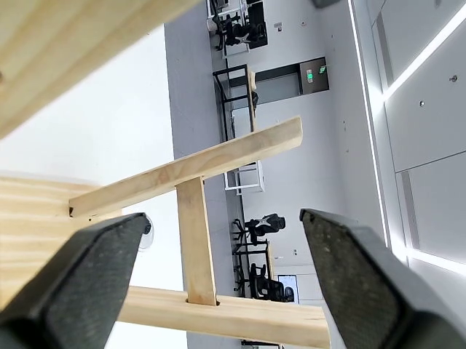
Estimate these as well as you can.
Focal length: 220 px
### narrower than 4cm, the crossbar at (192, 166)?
yes

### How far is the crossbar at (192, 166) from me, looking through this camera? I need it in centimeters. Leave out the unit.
18.2

